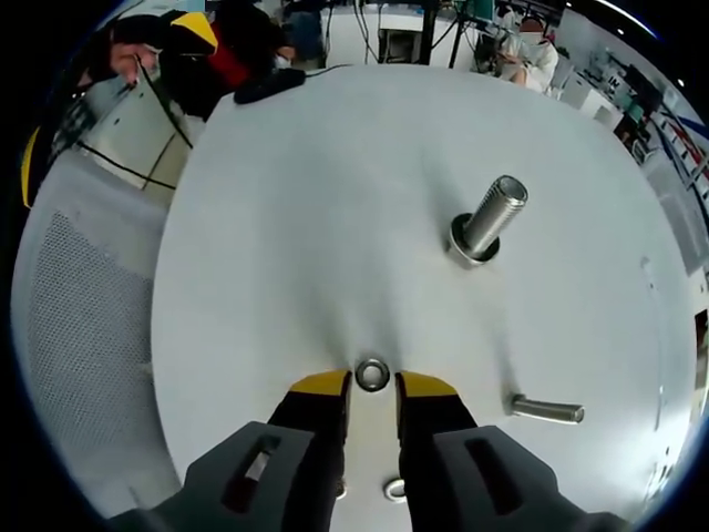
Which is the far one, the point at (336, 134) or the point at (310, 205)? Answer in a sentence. Seen from the camera, of the point at (336, 134) and the point at (310, 205) the further one is the point at (336, 134).
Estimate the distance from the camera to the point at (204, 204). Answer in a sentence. In this image, the depth of the point at (204, 204) is roughly 17.0 cm.
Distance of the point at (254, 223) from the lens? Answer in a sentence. From the lens, the point at (254, 223) is about 16.0 cm away.
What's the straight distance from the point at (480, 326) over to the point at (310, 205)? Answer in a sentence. The distance of the point at (480, 326) from the point at (310, 205) is about 14.2 cm.
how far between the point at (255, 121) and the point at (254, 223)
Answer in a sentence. Taking depth into account, the point at (255, 121) and the point at (254, 223) are 16.2 cm apart.
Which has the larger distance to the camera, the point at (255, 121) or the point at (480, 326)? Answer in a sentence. As for the point at (255, 121) and the point at (480, 326), the farther away is the point at (255, 121).
